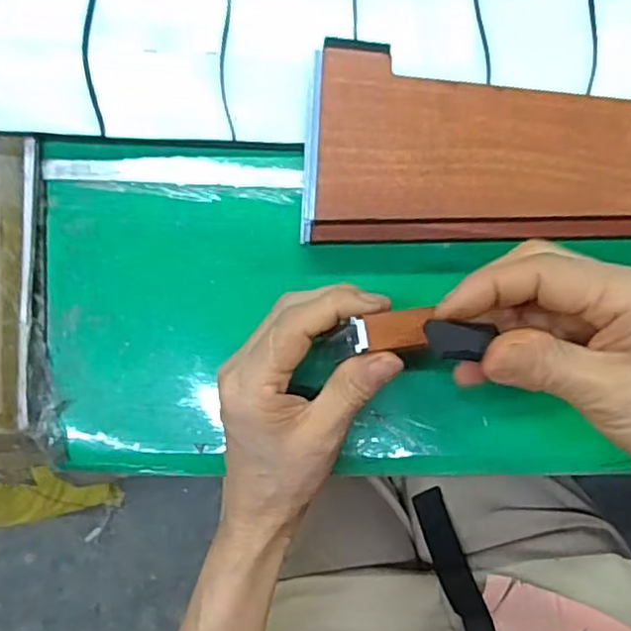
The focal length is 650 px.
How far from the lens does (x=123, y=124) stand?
1.157ft

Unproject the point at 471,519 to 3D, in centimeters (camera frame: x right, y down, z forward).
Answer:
(11.8, 15.5, 47.1)

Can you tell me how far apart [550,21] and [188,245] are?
0.23 m

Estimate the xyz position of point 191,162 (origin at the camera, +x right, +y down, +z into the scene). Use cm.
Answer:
(-6.3, -7.6, 35.8)

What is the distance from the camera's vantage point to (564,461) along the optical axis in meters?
0.34

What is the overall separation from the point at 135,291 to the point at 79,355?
0.04 metres

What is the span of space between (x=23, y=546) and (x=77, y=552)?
7.7 cm

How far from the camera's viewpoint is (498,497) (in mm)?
476

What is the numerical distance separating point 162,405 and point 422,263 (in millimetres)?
157

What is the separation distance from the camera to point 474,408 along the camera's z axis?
345 millimetres

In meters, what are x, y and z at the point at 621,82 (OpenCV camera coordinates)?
(0.168, -0.125, 0.372)

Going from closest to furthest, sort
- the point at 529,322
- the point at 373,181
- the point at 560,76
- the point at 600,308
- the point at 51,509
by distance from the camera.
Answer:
the point at 600,308 < the point at 529,322 < the point at 373,181 < the point at 560,76 < the point at 51,509

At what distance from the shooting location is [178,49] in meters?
0.36

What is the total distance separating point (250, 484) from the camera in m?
0.28

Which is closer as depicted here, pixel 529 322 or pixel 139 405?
pixel 529 322

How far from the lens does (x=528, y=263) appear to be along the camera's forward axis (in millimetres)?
223

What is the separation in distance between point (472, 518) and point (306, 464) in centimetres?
24.3

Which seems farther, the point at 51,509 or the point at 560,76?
the point at 51,509

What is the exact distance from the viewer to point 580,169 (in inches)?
13.14

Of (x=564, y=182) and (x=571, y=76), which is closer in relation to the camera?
(x=564, y=182)

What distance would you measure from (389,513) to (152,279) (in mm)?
283

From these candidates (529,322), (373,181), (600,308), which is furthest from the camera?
(373,181)

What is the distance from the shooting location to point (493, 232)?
1.119 ft
